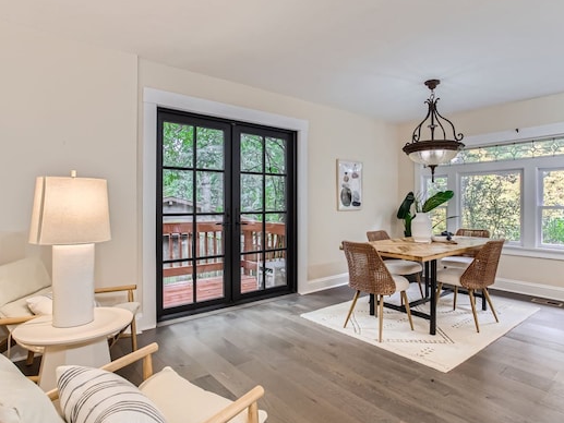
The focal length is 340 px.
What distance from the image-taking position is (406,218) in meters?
5.49

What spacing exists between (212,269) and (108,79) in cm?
217

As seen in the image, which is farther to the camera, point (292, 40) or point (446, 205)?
point (446, 205)

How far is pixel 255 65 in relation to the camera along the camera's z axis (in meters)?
3.43

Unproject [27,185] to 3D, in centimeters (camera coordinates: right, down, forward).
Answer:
(-200, -20, 275)

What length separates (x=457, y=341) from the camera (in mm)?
2891

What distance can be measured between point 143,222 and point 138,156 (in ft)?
2.12

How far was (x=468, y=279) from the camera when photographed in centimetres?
318

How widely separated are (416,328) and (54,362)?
288 cm

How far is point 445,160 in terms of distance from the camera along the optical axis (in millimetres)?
3370

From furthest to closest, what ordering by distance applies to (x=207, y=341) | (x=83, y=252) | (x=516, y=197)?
(x=516, y=197), (x=207, y=341), (x=83, y=252)

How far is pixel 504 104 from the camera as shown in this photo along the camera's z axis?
454cm

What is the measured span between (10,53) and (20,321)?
2.02 meters

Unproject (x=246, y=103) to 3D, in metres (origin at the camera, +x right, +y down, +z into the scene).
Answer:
(-0.42, -1.28, 4.01)

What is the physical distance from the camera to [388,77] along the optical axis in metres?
3.68

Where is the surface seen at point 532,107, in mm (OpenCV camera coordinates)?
(3311, -1374, 4314)

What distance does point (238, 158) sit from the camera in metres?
4.06

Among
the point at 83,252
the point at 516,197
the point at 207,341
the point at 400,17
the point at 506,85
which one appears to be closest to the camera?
the point at 83,252

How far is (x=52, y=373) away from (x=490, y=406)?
2.51 m

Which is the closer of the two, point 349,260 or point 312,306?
point 349,260

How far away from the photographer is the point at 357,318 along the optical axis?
352 centimetres

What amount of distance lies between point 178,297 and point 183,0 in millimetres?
2789

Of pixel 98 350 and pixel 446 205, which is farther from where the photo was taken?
pixel 446 205
